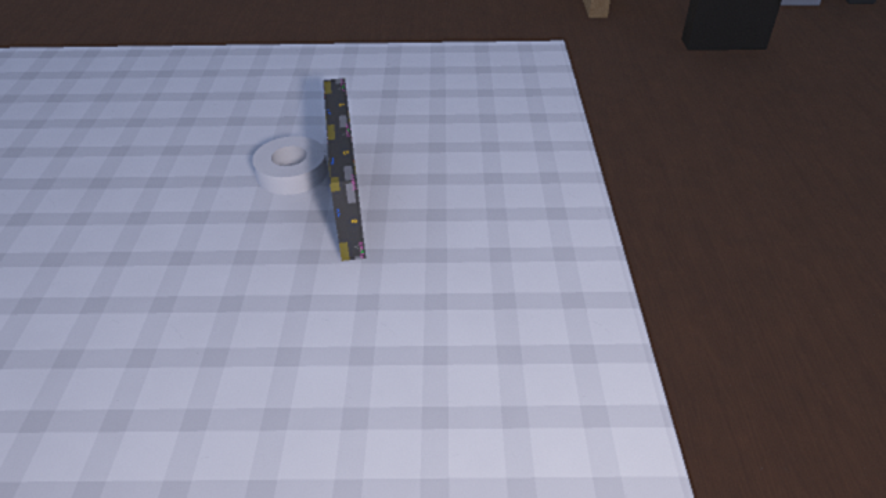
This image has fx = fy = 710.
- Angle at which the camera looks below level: 42 degrees
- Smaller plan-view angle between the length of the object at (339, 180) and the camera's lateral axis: 81 degrees
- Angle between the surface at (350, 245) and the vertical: 0 degrees
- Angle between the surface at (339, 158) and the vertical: 90 degrees
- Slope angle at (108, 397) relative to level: 0 degrees
